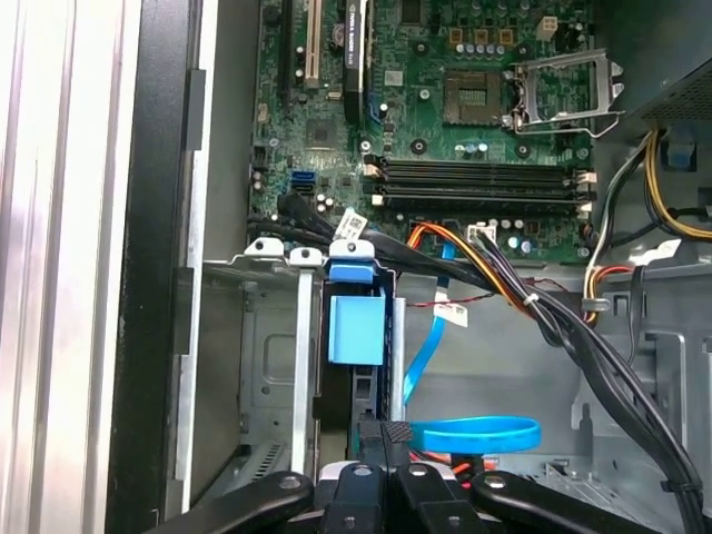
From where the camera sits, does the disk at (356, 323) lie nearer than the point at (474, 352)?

Yes

